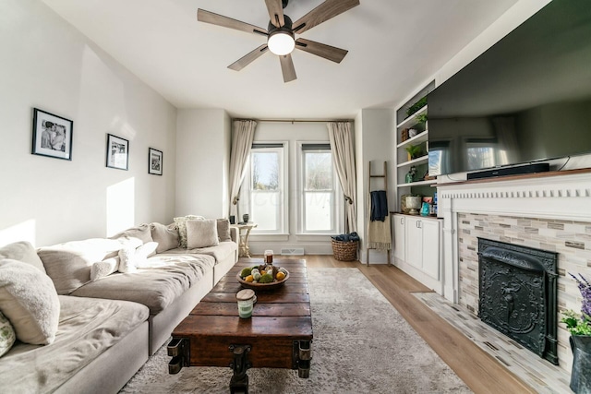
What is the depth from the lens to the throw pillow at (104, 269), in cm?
194.0
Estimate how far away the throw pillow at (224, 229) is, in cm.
366.8
